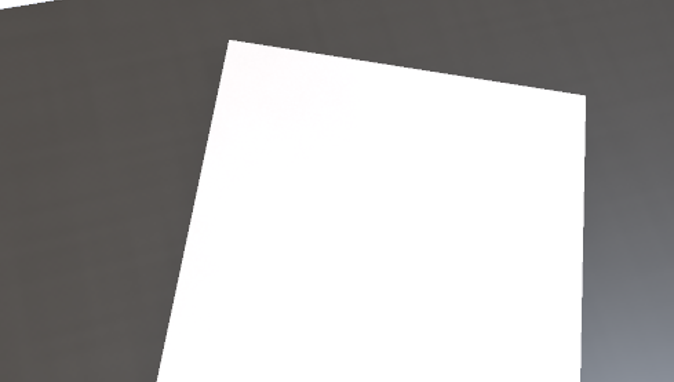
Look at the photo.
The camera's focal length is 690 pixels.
Find the depth of the spot at pixel x=478, y=284.
18.2 cm

Roughly how far is the spot at pixel x=626, y=244 from the tile at x=382, y=255 in the actual scene?
7.2 cm

Looking at this photo, what's the depth of the spot at pixel x=262, y=214?
18.7 cm

At what distance from the camera does the tile at x=382, y=255 appear?
18.4 cm

Give the depth of the spot at pixel x=297, y=61 relative to the camera.
20.4 cm

Roughly how far is the spot at pixel x=534, y=210 from the spot at pixel x=478, y=284 in the actual scene?
2.8 cm

